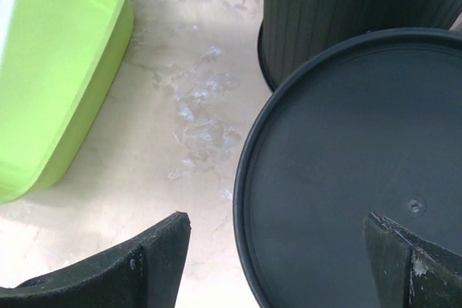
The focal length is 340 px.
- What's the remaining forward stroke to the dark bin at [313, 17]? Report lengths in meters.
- About 0.198 meters, forward only.
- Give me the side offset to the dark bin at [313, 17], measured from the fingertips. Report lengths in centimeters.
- It comes to 3.0 centimeters to the right.
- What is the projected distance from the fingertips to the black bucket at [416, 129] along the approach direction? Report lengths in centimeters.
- I'd say 8.9 centimeters.
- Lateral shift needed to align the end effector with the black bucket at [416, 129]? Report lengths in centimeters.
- My estimate is 9.3 centimeters to the right.
